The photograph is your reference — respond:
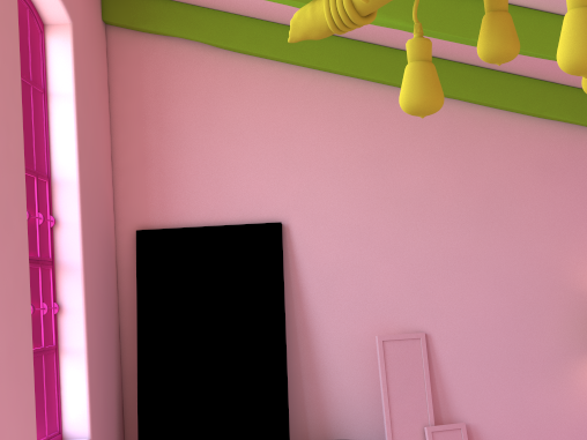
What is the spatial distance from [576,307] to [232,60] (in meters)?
3.36

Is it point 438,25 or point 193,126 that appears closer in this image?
point 438,25

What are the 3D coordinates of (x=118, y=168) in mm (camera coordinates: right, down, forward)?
(-1386, -409, 8258)

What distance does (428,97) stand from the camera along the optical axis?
7.43 feet

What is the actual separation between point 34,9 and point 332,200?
8.64 feet

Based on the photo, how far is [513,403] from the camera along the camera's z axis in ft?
26.2

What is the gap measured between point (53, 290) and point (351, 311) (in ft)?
7.64

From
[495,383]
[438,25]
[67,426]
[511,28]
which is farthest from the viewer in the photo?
[495,383]

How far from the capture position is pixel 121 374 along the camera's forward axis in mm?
8149

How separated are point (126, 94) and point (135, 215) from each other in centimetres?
97

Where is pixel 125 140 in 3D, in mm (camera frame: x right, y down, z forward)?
(-1331, -629, 8268)

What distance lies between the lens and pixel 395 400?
7.84 metres

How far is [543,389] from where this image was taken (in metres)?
7.98

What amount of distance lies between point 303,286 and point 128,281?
1385 millimetres

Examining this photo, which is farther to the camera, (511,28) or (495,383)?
(495,383)

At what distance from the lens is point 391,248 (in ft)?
26.6

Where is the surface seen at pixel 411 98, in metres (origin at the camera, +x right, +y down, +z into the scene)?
(0.26, -0.27, 2.27)

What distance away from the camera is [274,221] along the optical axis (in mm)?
8171

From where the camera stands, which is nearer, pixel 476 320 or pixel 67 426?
pixel 67 426

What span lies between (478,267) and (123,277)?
283cm

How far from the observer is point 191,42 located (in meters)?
8.29

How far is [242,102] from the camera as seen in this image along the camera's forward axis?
8.25 metres

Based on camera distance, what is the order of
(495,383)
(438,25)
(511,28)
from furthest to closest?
(495,383) → (438,25) → (511,28)
